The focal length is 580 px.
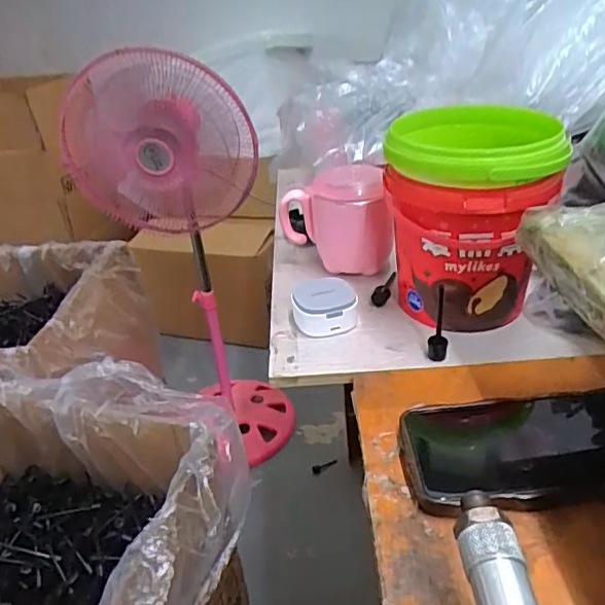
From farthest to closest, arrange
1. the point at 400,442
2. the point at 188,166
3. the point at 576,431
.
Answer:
the point at 188,166
the point at 576,431
the point at 400,442

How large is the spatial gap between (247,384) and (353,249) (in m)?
0.975

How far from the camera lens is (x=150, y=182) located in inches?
40.23

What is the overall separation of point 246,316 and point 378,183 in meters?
1.163

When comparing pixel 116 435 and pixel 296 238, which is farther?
pixel 116 435

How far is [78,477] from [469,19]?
2.762 ft

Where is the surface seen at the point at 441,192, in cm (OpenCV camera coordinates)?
(10.0, -7.8, 41.4)

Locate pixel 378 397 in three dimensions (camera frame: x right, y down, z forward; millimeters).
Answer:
(54, 68, 416)

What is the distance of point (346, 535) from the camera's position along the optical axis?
1164 mm

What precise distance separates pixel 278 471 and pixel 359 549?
0.241m

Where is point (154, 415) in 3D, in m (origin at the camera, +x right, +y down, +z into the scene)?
(-0.208, 0.158, 0.816)

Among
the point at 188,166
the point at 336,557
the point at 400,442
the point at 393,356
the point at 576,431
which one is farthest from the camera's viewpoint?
the point at 336,557

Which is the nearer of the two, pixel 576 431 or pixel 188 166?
pixel 576 431

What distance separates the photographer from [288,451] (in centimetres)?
132.7

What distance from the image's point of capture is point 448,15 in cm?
68.3

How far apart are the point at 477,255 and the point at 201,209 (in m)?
0.793

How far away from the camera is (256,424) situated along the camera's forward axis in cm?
139.0

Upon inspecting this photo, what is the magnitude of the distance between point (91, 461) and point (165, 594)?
329 millimetres

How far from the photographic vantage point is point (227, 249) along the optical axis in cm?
173.9

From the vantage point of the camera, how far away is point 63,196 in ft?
5.122

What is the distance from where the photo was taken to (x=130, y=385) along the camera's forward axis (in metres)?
0.834

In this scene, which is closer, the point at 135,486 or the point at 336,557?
the point at 135,486

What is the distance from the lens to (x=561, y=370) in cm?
41.7
